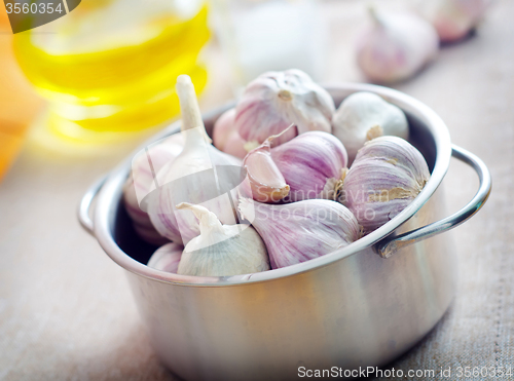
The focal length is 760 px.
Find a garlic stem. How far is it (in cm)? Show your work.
Location: (189, 106)
Edges: (180, 75), (208, 143)
Size in the image = sqrt((208 - 180)^2 + (143 - 75)^2) = 74 px
Physical size ≈ 3.4 cm
Distance from the camera = focal length * physical size / size in the image = 760 * 3.4 / 74 = 34.9 cm
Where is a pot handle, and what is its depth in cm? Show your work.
Location: (448, 221)
Edges: (382, 257), (487, 169)
Size in the image = sqrt((487 - 382)^2 + (257 - 169)^2) = 137 px
Physical size ≈ 5.3 cm
Distance from the camera = focal length * physical size / size in the image = 760 * 5.3 / 137 = 29.4 cm
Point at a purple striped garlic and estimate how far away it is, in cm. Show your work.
Location: (193, 178)
Edges: (185, 243), (189, 79)
Size in the image = sqrt((189 - 185)^2 + (243 - 79)^2) = 164 px
Physical size ≈ 7.4 cm
Distance from the camera = focal length * physical size / size in the image = 760 * 7.4 / 164 = 34.3 cm
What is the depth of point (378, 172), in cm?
31.9
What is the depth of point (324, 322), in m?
0.30
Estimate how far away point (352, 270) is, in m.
0.29
